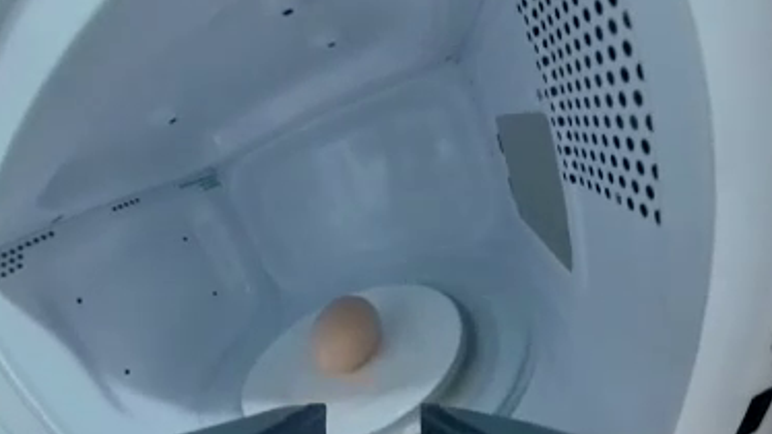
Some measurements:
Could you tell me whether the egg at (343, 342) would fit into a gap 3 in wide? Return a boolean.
true
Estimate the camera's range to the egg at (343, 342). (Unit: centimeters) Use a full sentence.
The egg at (343, 342) appears at a camera distance of 17.4 cm.
